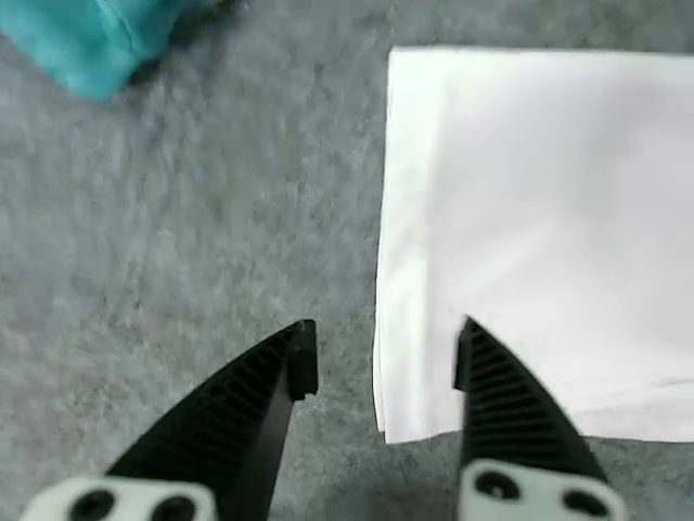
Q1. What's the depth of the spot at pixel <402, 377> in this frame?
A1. Its depth is about 203 mm.

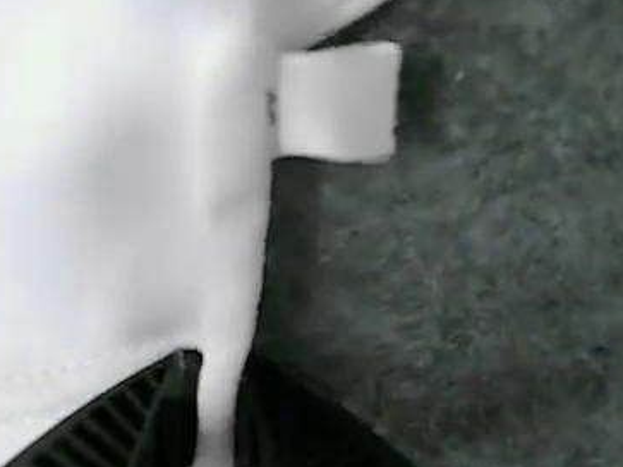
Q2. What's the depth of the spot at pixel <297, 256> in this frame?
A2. Its depth is about 131 mm.

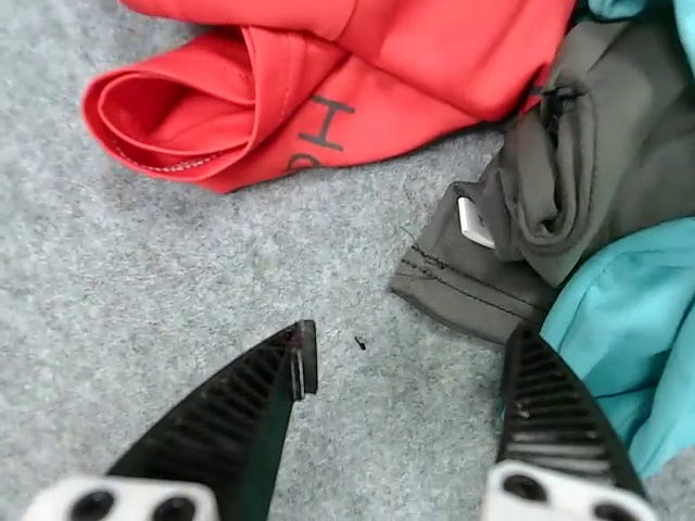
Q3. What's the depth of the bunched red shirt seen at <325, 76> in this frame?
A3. Its depth is about 154 mm.

